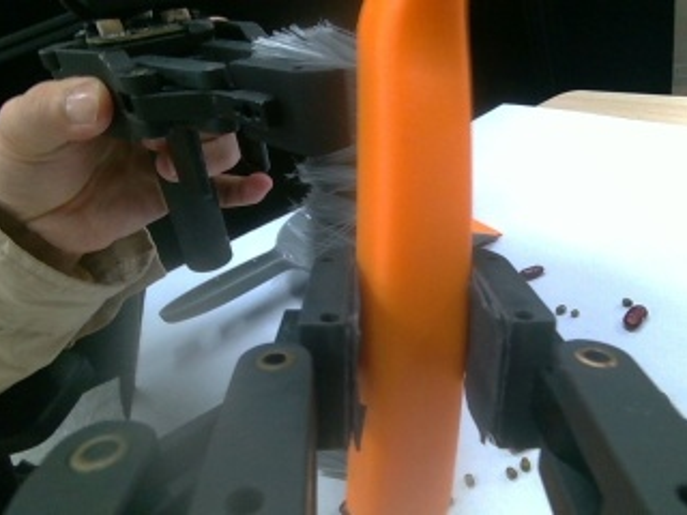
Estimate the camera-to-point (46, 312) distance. 10.2 in
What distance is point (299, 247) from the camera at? 15.7 in
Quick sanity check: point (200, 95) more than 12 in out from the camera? no
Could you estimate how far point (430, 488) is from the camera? 3.6 in
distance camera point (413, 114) 3.0 in
